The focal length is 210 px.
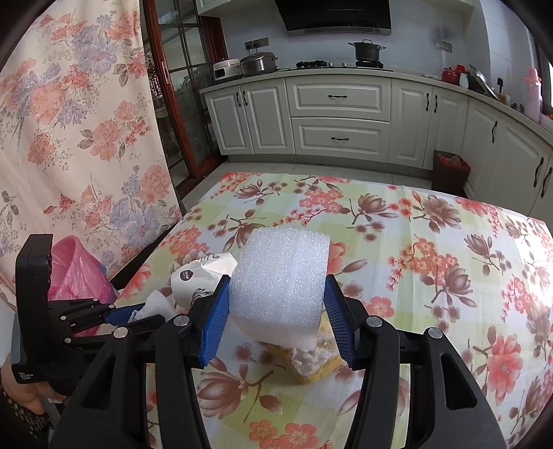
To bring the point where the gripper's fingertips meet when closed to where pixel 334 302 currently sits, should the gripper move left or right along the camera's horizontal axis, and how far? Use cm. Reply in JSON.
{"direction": "right", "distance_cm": 2.6}

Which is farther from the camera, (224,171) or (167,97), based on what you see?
(224,171)

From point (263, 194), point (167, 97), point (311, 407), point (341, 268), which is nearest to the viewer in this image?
point (311, 407)

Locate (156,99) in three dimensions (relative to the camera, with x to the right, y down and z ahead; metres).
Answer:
(-1.024, -1.089, 1.339)

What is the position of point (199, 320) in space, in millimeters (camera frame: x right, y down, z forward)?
(-32, 38, 78)

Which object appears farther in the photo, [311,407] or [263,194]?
[263,194]

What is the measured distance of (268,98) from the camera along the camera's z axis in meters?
1.392

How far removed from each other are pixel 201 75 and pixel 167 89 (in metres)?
0.531

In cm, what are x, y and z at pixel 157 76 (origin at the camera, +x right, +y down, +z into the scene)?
(-98.6, -124.7, 120.2)

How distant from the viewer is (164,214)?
63.6cm

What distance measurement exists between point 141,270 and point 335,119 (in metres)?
1.475

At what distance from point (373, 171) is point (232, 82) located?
4.305 feet

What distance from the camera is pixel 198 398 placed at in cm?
14.7

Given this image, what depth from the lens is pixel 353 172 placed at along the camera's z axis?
4.998 feet

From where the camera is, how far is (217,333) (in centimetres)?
8.6

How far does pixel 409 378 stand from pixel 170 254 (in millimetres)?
345

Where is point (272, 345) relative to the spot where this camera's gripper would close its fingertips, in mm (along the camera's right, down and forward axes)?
(-6, 77, 54)

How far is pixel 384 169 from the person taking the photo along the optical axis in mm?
1438

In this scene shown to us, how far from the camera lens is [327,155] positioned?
5.069 feet

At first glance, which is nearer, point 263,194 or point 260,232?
point 260,232

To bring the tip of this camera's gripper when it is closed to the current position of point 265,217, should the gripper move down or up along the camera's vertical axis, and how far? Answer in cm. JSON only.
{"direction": "up", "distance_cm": 5.4}

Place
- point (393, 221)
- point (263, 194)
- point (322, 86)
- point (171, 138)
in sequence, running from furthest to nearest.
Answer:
point (171, 138) > point (322, 86) > point (263, 194) > point (393, 221)

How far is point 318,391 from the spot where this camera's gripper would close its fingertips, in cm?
11.2

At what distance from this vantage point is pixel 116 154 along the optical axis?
43.3 cm

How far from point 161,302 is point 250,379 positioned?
0.376 feet

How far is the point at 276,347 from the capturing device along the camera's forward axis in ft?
0.596

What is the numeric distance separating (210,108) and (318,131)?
96.6 centimetres
